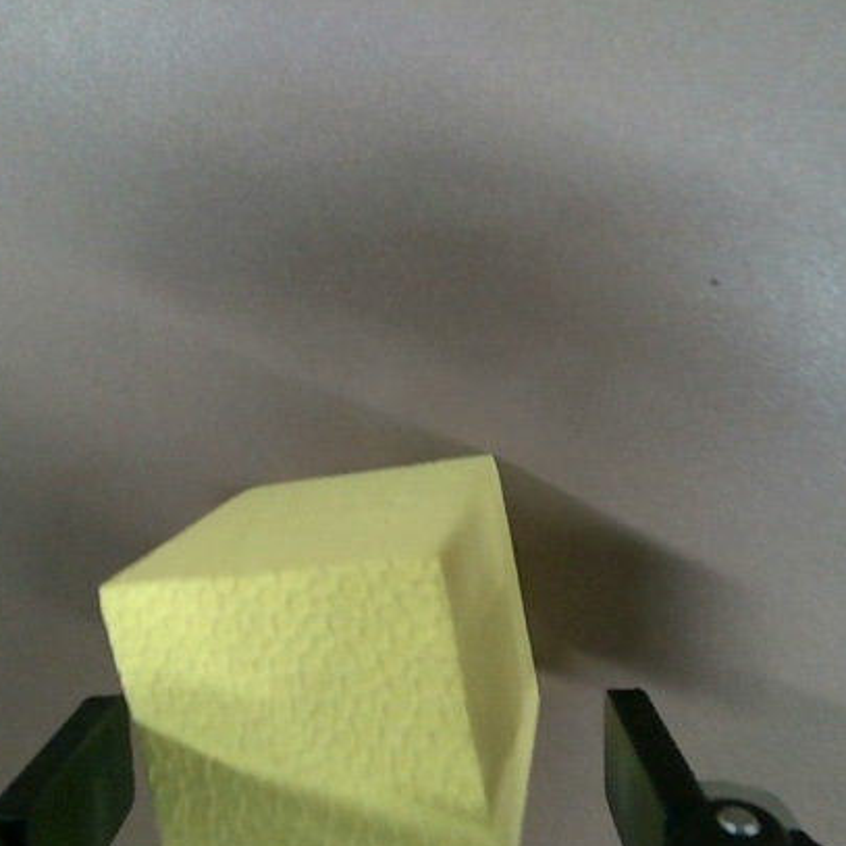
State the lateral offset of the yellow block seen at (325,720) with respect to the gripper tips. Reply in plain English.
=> 5 mm to the left to line up with the yellow block seen at (325,720).
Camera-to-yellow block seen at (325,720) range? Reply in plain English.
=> That's 123 mm.
